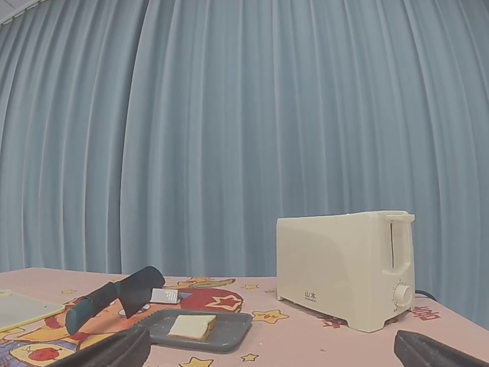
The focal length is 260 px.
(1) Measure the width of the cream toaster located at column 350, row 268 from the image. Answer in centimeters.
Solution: approximately 15 centimeters
